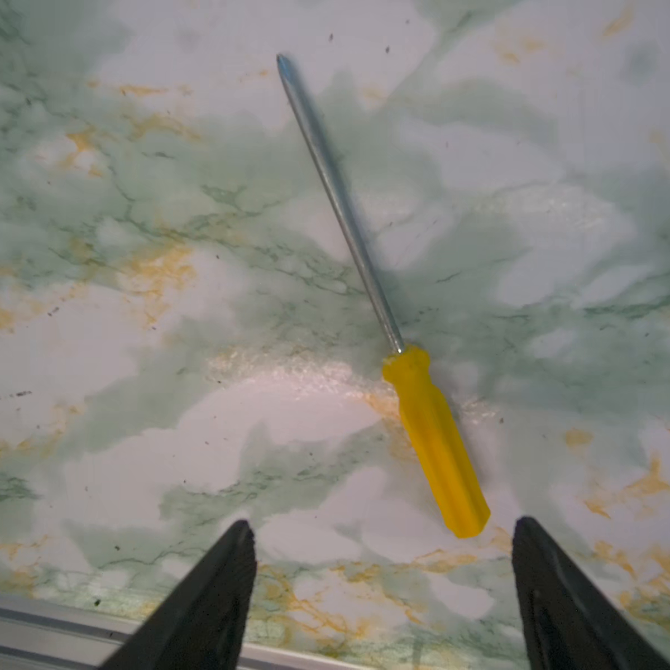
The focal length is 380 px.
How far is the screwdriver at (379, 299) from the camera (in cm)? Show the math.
Real span ≈ 16.3 cm
Edge pixels: (282, 55), (473, 536)
Span in the image = √((473 − 282)² + (536 − 55)²) = 518 px
Distance = focal length × real span / span in the image = 380 × 16.3 / 518 = 12.0 cm
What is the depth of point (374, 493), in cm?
15.4
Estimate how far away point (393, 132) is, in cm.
12.0
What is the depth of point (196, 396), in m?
0.153
